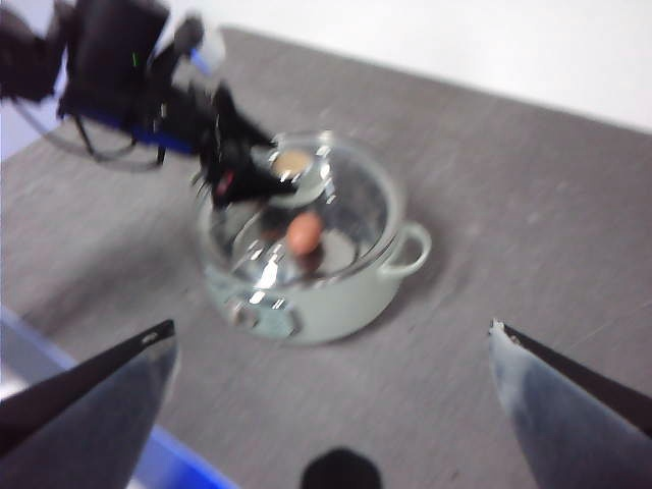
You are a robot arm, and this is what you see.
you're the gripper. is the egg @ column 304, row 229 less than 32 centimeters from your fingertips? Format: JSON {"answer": false}
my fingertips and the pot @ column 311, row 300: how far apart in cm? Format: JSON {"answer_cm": 32.5}
